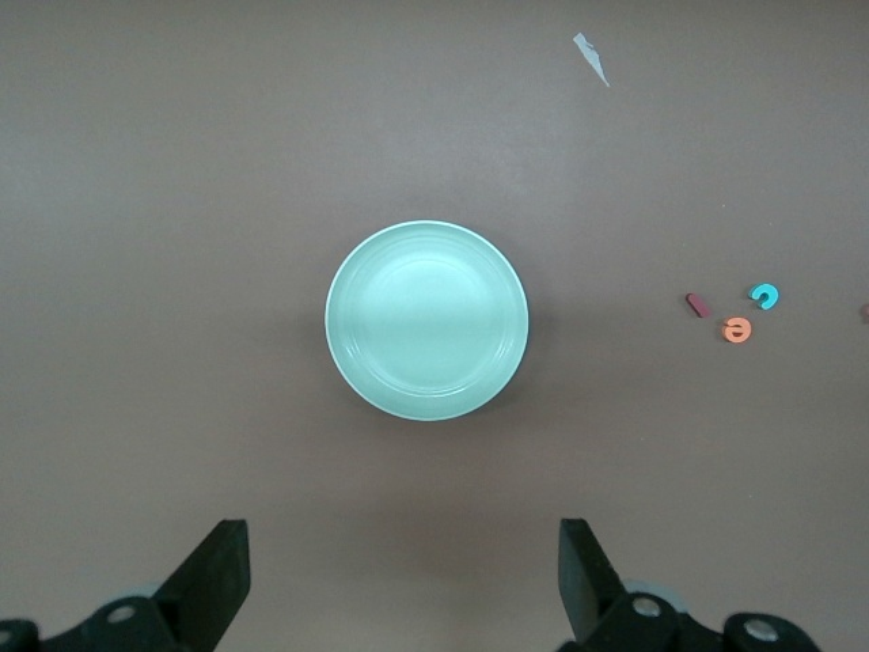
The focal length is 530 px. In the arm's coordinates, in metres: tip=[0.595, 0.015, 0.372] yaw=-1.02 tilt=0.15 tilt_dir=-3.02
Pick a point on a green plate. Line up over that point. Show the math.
Green plate: at (427, 306)
Spot straight below the gripper: (451, 310)
Error right in the picture ≈ -0.025 m
Error up in the picture ≈ 0.005 m
Picture right, in the arm's axes = (cos(yaw), sin(yaw)) = (cos(-1.02), sin(-1.02)) = (0.523, -0.852)
Picture up, in the arm's axes = (-sin(yaw), cos(yaw)) = (0.852, 0.523)
Move = error right * picture right + error up * picture up = -0.025 * (0.523, -0.852) + 0.005 * (0.852, 0.523) = (-0.009, 0.024) m
Goal = tip + move = (0.595, 0.015) + (-0.009, 0.024) = (0.586, 0.039) m
Distance to move = sqrt((-0.009)^2 + 0.024^2) = 0.026 m
Already lined up (within 0.02 m)? 0.026 >= 0.02, so no
